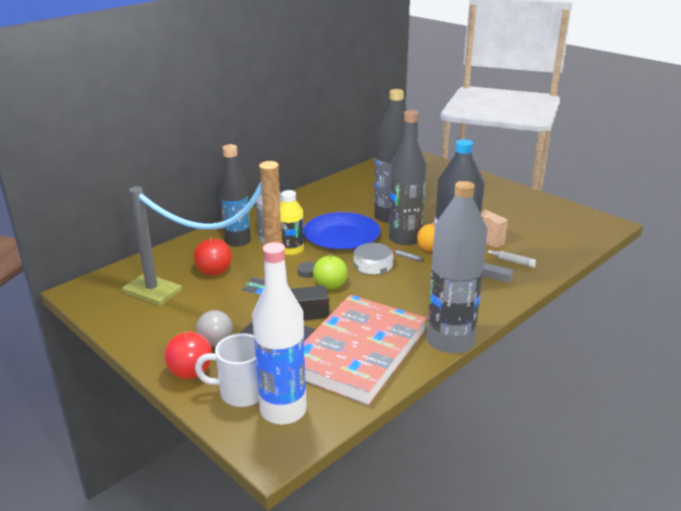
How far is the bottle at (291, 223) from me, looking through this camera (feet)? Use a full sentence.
From the lens, the bottle at (291, 223) is about 5.1 feet away.
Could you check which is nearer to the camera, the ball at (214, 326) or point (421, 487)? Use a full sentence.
Of the ball at (214, 326) and point (421, 487), the lower depth value goes to the ball at (214, 326).
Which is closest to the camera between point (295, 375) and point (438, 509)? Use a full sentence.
Between point (295, 375) and point (438, 509), the one more in the foreground is point (295, 375).
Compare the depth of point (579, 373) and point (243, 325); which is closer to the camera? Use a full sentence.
When point (579, 373) and point (243, 325) are compared by distance to the camera, the closer is point (243, 325).
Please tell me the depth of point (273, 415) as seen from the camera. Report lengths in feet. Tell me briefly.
Point (273, 415) sits 3.6 feet from the camera.
